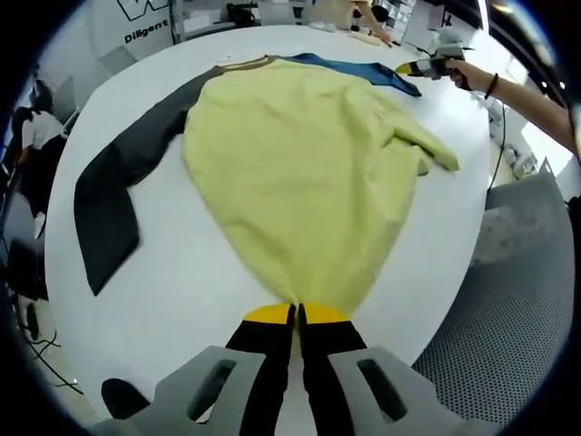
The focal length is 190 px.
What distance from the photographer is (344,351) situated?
0.202ft

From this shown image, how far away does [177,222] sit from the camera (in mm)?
138

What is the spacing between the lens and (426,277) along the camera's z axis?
14.0 cm

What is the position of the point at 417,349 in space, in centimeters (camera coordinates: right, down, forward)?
(10.4, 11.1, 11.0)

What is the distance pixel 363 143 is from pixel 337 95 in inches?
4.41

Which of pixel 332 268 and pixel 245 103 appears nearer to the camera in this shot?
pixel 332 268

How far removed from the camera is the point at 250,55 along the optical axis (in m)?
0.321

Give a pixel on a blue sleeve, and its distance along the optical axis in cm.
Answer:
(364, 70), 34.2 cm

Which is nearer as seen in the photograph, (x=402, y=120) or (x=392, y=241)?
(x=392, y=241)

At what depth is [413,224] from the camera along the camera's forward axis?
0.162m

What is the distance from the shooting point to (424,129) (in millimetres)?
235

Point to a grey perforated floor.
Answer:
(507, 301)

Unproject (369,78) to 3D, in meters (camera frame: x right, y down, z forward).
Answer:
(0.164, -0.304, 0.316)

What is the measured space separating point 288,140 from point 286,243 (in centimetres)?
10.9

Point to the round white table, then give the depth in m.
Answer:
(172,281), 0.118 m

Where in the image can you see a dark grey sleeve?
(113,196)

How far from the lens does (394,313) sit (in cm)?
12.4

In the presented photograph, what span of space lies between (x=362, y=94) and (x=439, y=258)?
0.273 metres

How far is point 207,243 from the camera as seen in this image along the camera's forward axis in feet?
0.440

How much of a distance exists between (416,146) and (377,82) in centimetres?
22.4

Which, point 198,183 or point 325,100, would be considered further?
point 325,100
